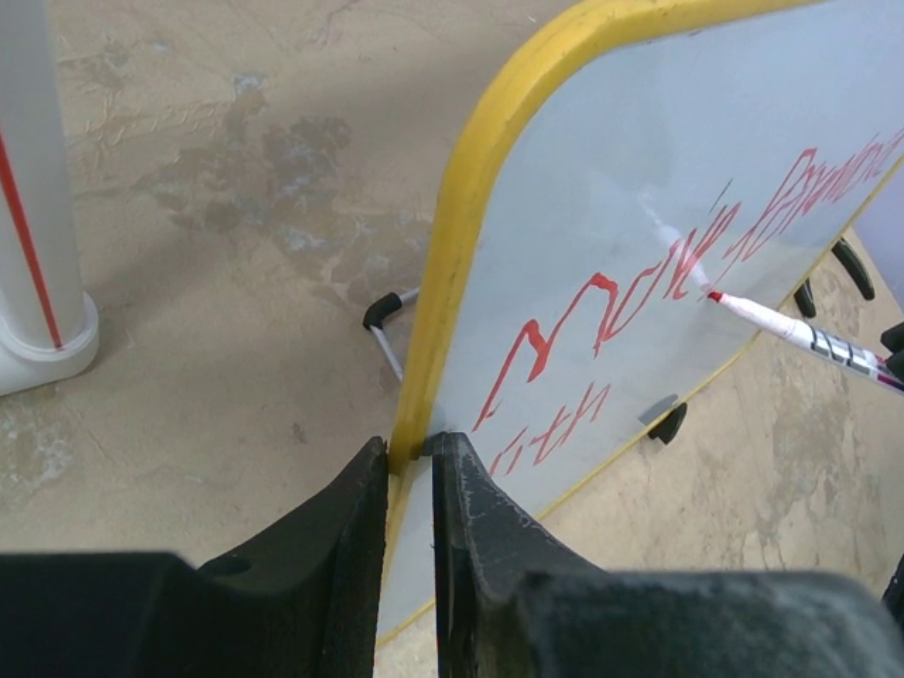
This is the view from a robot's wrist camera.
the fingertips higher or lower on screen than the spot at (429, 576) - higher
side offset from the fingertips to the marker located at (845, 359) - right: 16.0 centimeters
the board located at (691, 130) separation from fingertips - 9.2 centimeters
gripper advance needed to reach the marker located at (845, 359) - 6.9 centimeters
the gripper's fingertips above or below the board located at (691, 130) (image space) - below
